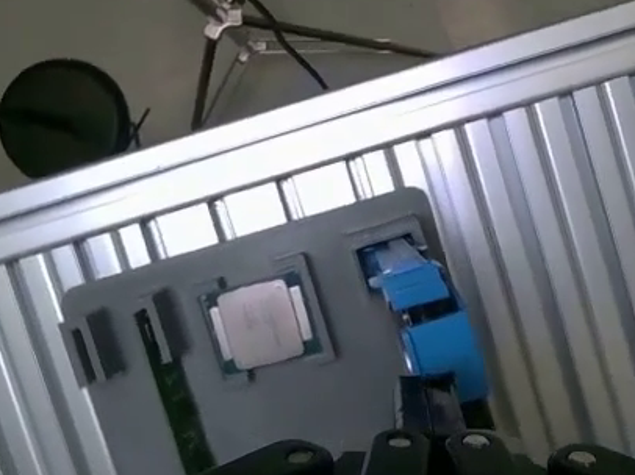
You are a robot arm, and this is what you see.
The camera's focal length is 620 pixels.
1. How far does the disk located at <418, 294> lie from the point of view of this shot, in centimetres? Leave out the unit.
19.5
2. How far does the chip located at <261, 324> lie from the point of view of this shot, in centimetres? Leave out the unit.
32.7
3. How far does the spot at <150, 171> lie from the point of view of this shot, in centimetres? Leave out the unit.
35.0
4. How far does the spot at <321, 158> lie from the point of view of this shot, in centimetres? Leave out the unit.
34.0
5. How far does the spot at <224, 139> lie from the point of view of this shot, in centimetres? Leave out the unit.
34.5
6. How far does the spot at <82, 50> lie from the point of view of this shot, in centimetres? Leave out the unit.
116.5
